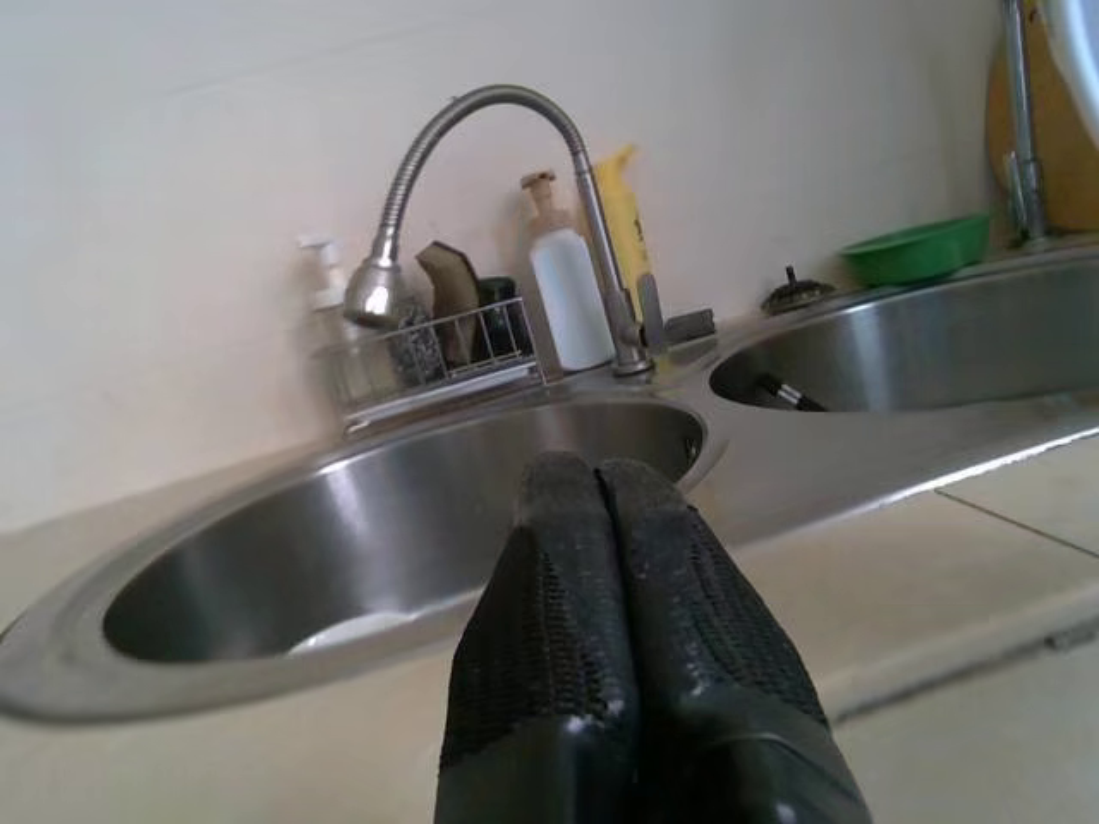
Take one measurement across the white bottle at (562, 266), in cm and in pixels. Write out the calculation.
Real size ≈ 18.2 cm
Opposite edges: (538, 174), (590, 366)
Apparent size = sqrt((590 - 538)^2 + (366 - 174)^2) = 199 px
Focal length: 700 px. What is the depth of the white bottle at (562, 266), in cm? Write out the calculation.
Distance = focal length * real size / apparent size = 700 * 18.2 / 199 = 64.0 cm
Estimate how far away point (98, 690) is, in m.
0.279
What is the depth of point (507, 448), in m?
0.606
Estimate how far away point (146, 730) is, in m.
0.233
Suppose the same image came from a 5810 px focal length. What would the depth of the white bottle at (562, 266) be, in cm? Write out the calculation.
Distance = focal length * real size / apparent size = 5810 * 18.2 / 199 = 531.4 cm
